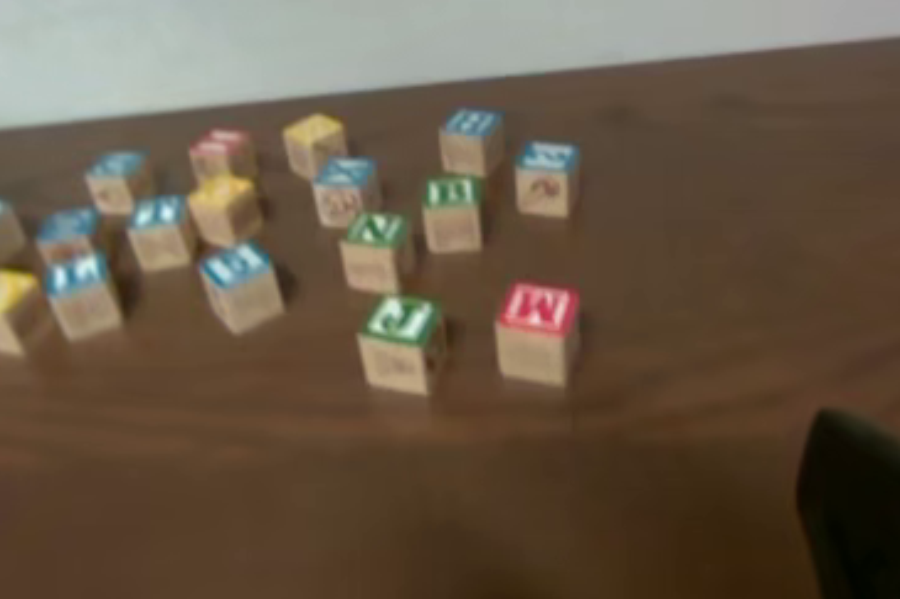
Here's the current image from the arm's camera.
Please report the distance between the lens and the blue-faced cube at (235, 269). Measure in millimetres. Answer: Roughly 400 mm.
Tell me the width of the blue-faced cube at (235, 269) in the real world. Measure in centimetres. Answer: Roughly 3.4 cm.
